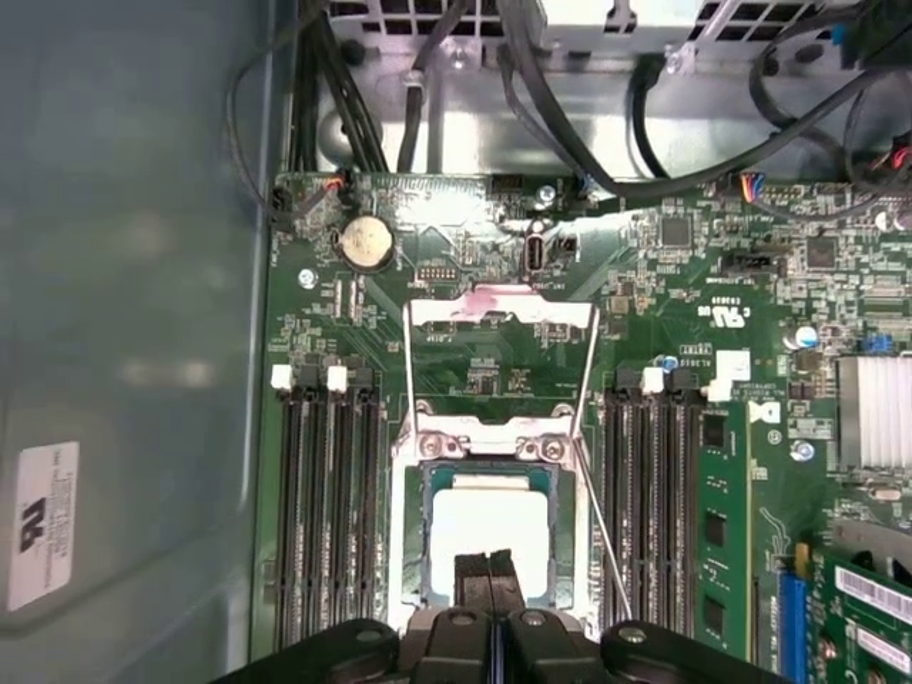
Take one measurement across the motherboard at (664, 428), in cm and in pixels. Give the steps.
Actual size ≈ 24.2 cm
Edge pixels: (261, 418), (901, 435)
Size in pixels = √((901 − 261)² + (435 − 418)²) = 640 px
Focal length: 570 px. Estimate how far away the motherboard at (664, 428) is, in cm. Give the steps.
Distance from the camera = focal length × actual size ÷ size in pixels = 570 × 24.2 ÷ 640 = 21.6 cm
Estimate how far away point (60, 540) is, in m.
0.115
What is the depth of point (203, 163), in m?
0.174
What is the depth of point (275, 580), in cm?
21.4
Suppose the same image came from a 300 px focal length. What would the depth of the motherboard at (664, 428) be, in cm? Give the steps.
Distance from the camera = focal length × actual size ÷ size in pixels = 300 × 24.2 ÷ 640 = 11.3 cm
